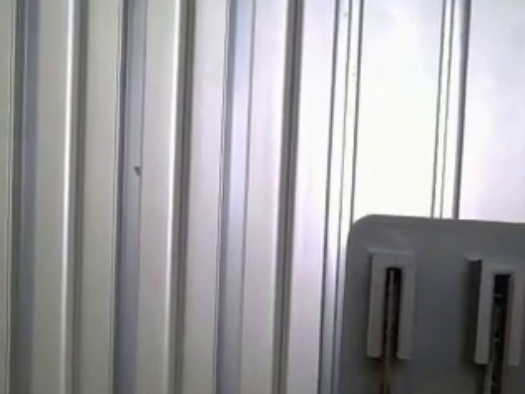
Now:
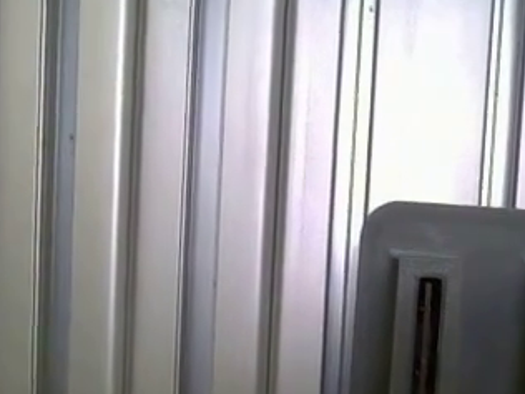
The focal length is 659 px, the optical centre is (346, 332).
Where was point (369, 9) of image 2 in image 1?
[352, 74]
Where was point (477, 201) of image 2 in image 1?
[430, 215]
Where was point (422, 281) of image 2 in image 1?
[388, 270]
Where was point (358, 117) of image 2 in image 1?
[344, 154]
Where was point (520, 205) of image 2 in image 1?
[462, 217]
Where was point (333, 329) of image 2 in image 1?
[328, 307]
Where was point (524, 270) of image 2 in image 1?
[462, 262]
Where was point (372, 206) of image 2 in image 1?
[355, 219]
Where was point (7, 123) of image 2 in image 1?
[92, 160]
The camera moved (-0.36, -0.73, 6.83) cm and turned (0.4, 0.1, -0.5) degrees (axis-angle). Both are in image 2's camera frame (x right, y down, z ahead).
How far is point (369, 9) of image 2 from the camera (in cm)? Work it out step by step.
In image 1: (352, 74)
Lens distortion: small
With the camera's turn undone = (352, 74) rotated by (-0.4, -0.1, 0.5) degrees = (353, 79)
Shift in y = 79 - 9 = 70 px
Pixels from centre = 79 - 332 = -253 px
Depth = (focal length * move down - pixels from centre * move ahead) / shift = (659 * (-0.73) - (-253) * 6.83) / 70 = (-481.07 - (-1727.99)) / 70 = 1246.92 / 70 = 17.8 cm
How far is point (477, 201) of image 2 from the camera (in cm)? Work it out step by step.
In image 1: (430, 215)
Lens distortion: small
With the camera's turn undone = (430, 215) rotated by (-0.4, -0.1, 0.5) degrees = (430, 220)
Shift in x = 430 - 477 = -47 px
Pixels from centre = 430 - 346 = 84 px
Depth = (focal length * move right - pixels from centre * move ahead) / shift = (659 * (-0.36) - 84 * 6.83) / (-47) = (-237.24 - 573.72) / (-47) = -810.96 / (-47) = 17.3 cm
